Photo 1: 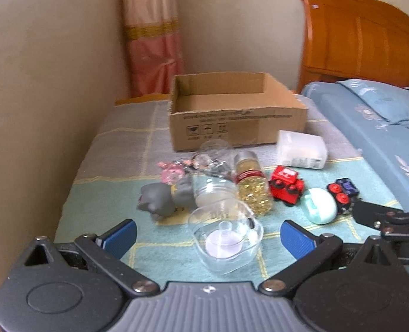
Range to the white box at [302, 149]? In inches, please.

13.3

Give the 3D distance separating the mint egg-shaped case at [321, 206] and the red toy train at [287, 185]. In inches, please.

2.2

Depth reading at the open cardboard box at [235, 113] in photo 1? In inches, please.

14.0

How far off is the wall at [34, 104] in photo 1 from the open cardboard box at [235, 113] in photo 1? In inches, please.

14.7

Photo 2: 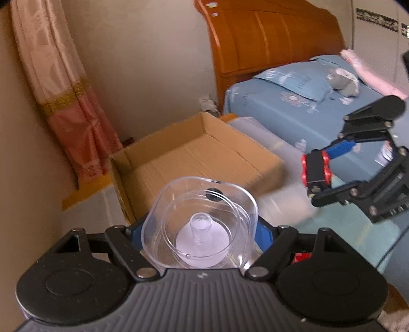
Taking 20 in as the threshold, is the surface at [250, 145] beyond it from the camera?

Nope.

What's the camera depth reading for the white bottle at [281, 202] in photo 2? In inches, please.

10.8

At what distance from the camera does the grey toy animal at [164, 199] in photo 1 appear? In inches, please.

10.6

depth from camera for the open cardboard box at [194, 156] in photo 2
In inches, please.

16.9

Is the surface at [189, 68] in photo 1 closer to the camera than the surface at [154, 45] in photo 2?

Nope.

